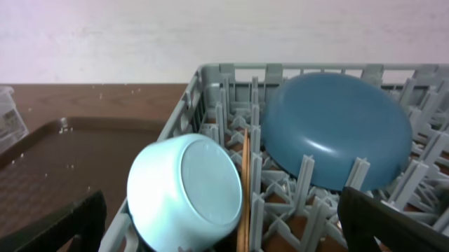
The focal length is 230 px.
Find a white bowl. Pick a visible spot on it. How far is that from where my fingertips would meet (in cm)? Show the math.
Where the fingertips would meet: at (221, 208), depth ≈ 9.5 cm
White bowl: at (184, 192), depth ≈ 17.9 cm
Ahead = object depth − fingertip depth = 17.9 − 9.5 = 8.4 cm
Right of the fingertips ≈ -2.9 cm
Down from the fingertips ≈ 1.9 cm
Total distance = √(ahead² + right² + down²) = √(8.4² + (-2.9)² + 1.9²) = 9.1 cm
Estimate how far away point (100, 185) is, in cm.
32.8
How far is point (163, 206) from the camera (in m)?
0.180
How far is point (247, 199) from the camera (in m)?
0.240
